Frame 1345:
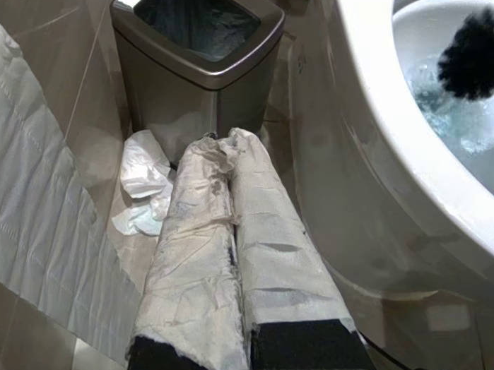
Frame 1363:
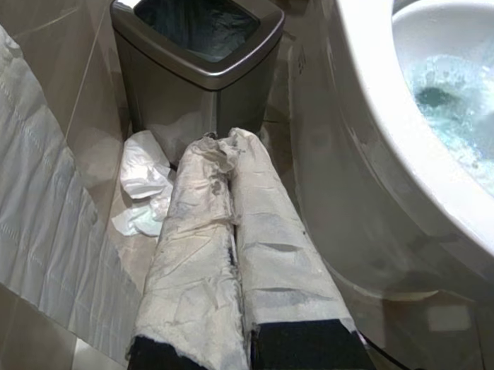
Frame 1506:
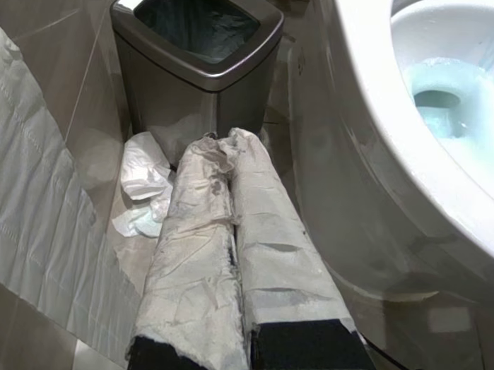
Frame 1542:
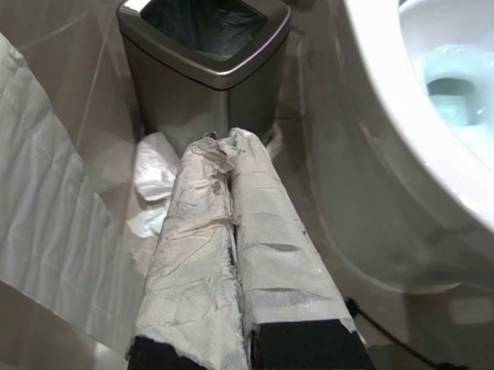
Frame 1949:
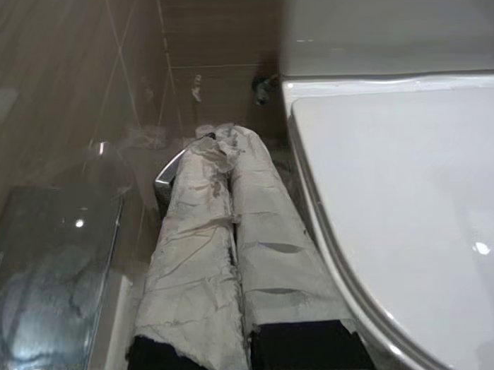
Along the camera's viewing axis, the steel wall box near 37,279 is 33.9 centimetres out.
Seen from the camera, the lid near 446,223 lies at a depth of 66.9 centimetres.
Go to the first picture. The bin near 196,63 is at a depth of 59.5 centimetres.
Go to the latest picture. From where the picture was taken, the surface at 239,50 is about 116.9 centimetres away.
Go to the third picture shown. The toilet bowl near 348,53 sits 46.6 centimetres from the camera.
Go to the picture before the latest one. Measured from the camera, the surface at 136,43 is 64.1 centimetres away.
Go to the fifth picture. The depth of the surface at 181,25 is 111.5 centimetres.
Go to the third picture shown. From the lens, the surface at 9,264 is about 21.6 centimetres away.
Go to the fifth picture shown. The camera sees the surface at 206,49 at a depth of 116.6 centimetres.
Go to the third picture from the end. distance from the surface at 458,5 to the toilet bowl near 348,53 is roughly 24.7 centimetres
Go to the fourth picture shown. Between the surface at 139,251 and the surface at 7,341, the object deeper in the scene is the surface at 139,251.
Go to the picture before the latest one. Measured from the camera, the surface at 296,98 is 97.8 centimetres away.
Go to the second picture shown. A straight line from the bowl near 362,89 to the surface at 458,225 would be 14.6 centimetres long.
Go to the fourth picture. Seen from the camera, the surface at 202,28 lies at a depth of 74.3 centimetres.
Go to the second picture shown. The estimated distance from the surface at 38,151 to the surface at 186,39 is 56.6 centimetres.
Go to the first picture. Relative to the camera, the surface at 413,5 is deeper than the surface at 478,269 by 21.3 centimetres.
